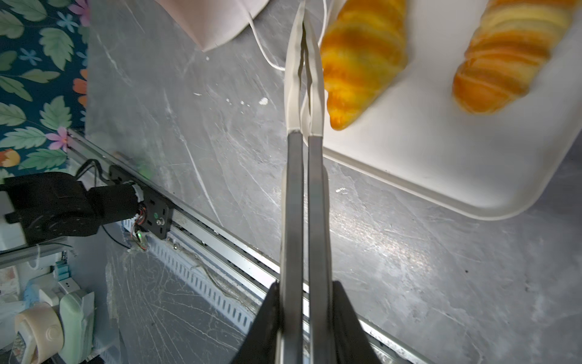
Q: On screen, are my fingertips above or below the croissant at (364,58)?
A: Below
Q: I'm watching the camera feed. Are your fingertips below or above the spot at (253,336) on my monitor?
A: Above
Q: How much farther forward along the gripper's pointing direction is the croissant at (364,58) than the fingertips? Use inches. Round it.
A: 5 in
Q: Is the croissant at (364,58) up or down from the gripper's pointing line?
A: Up
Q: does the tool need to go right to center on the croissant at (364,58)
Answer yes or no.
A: Yes
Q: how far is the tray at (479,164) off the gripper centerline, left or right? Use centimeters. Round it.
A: Right: 16 cm
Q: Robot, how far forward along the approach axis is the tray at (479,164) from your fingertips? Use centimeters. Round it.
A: 10 cm
